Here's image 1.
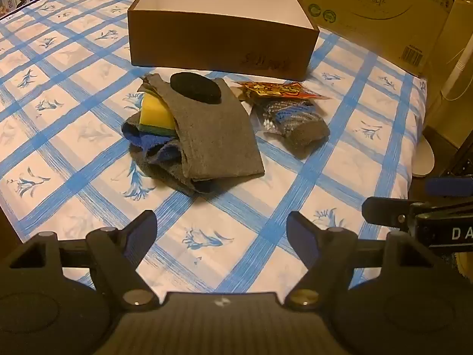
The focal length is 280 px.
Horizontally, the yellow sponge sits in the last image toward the left.
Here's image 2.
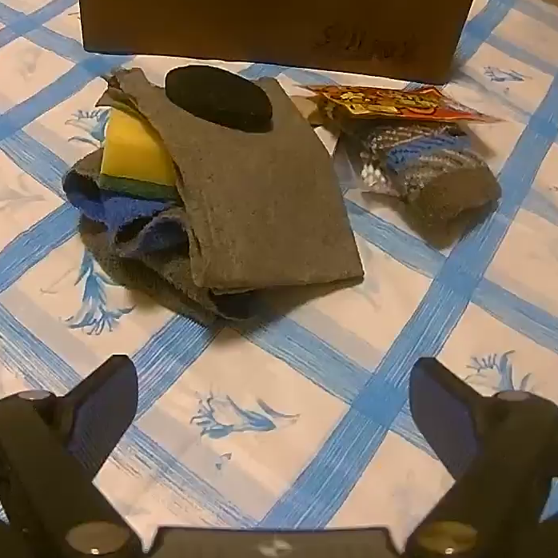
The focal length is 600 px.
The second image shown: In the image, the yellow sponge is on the left.
